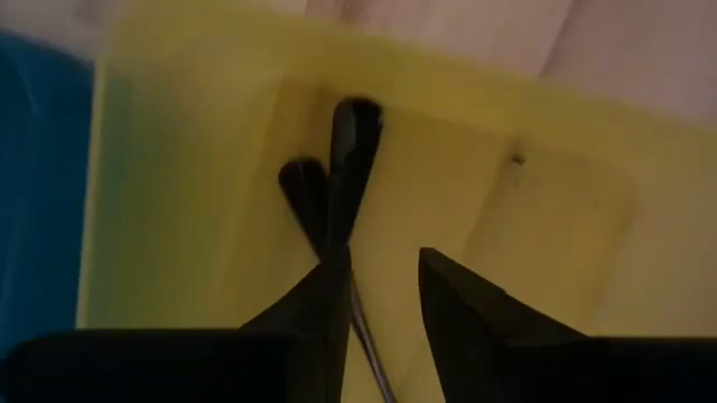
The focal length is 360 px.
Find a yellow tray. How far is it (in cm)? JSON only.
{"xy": [533, 178], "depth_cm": 15.1}
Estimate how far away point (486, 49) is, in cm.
14.1
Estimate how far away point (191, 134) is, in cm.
14.9
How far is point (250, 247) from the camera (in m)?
0.16
